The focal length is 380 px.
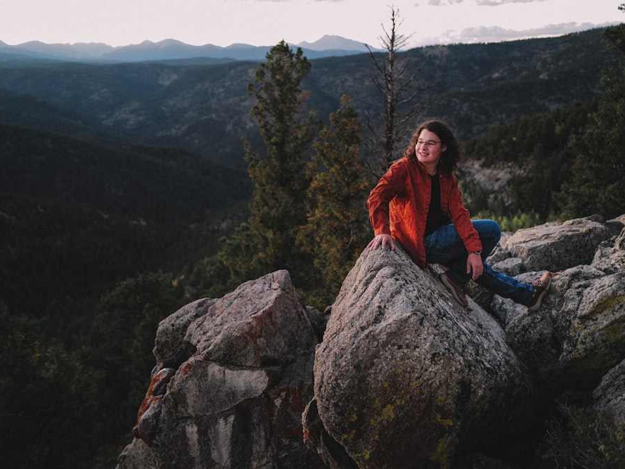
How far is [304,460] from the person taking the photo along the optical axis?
5.82 metres

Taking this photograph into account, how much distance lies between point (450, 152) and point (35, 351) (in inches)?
895

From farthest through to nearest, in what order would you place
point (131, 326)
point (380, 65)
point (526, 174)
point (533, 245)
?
point (526, 174)
point (131, 326)
point (380, 65)
point (533, 245)

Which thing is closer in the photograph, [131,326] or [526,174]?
[131,326]

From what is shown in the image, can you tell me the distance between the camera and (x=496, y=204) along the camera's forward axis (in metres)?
22.1

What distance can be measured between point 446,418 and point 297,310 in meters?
3.77

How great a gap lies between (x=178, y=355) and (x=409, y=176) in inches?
217

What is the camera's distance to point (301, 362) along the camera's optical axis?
6385 millimetres

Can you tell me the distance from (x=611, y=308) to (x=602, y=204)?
10.6 metres

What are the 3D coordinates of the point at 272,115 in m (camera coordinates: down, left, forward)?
(-5.81, 1.96, 18.50)

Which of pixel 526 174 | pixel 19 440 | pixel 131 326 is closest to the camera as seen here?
pixel 19 440

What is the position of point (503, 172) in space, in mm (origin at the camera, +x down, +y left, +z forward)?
(-5306, -16361, 32268)

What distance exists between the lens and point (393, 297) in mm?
3960

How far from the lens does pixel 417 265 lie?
4.72 meters

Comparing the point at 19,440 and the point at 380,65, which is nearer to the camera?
the point at 380,65

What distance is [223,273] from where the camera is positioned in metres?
25.1

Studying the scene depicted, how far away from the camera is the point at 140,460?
22.3 feet

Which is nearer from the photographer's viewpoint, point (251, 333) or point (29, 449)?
point (251, 333)

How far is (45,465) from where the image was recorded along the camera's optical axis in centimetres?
1744

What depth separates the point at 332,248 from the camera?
1380 centimetres

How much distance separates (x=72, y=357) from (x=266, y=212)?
16364 millimetres

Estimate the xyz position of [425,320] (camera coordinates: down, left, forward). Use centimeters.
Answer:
(85, -111, 370)

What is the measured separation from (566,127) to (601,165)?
20.0 meters
